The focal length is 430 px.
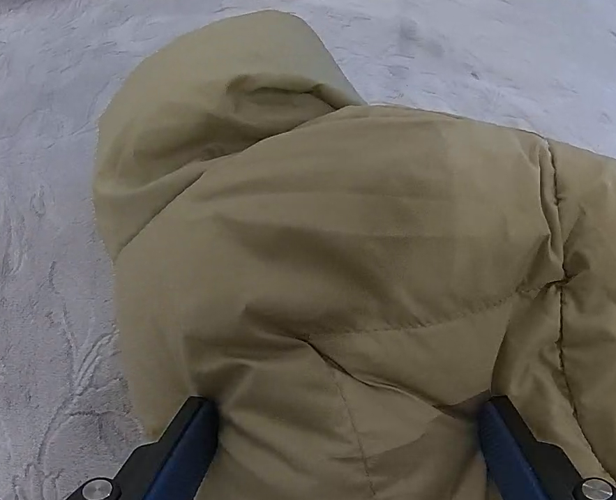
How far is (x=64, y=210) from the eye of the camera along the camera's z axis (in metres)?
0.198

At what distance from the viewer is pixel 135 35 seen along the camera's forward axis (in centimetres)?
25.8

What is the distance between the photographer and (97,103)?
0.752 ft

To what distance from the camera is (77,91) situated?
0.230m

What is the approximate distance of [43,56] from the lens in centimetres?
23.5

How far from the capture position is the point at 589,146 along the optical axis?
0.316 m

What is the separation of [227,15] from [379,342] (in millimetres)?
273

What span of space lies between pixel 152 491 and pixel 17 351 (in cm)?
13.7

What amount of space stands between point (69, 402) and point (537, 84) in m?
0.424

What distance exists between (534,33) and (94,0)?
431mm

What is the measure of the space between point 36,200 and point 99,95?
78mm

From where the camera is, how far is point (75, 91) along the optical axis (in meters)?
0.230

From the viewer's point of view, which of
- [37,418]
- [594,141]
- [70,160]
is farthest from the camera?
[594,141]

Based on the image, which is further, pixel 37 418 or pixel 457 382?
pixel 37 418

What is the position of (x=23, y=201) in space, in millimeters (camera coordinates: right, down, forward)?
(-153, -29, 194)

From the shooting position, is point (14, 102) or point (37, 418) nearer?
point (37, 418)

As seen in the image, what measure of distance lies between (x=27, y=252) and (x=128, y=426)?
0.101 meters

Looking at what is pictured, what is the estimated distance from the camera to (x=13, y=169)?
0.655ft

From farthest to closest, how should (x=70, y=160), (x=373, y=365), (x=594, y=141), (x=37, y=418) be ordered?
(x=594, y=141) → (x=70, y=160) → (x=37, y=418) → (x=373, y=365)

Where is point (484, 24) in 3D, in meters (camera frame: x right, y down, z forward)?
(0.169, -0.230, 0.363)

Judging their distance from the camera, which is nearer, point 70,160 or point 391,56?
point 70,160

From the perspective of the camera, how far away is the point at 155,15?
269 mm

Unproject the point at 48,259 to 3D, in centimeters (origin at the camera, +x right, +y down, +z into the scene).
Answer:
(-12.9, 0.2, 18.6)
